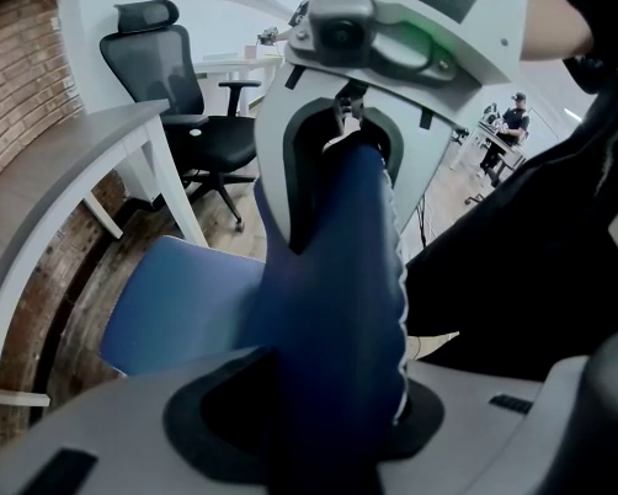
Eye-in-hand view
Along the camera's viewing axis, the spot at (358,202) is 10.5 centimeters out.
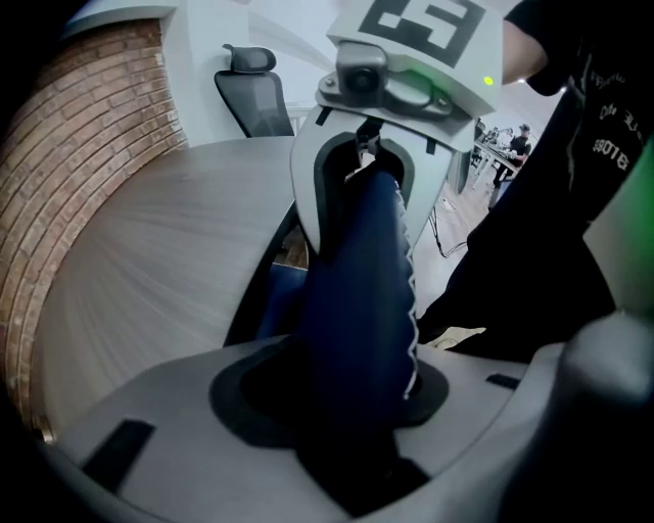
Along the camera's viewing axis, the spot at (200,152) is 30.0 centimeters out.
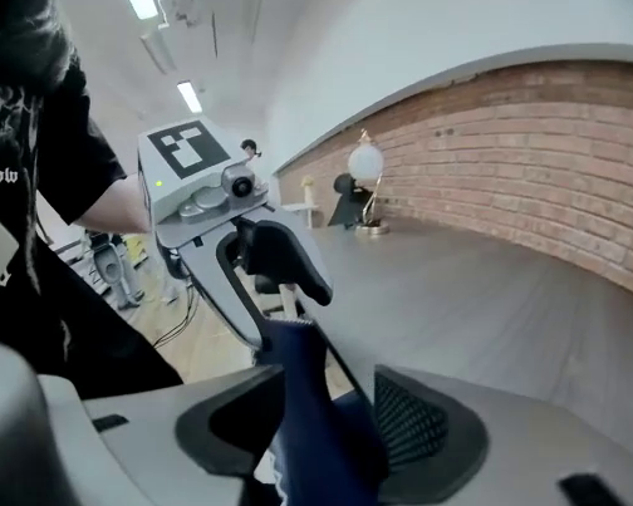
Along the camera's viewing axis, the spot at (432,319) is 24.9 centimeters out.
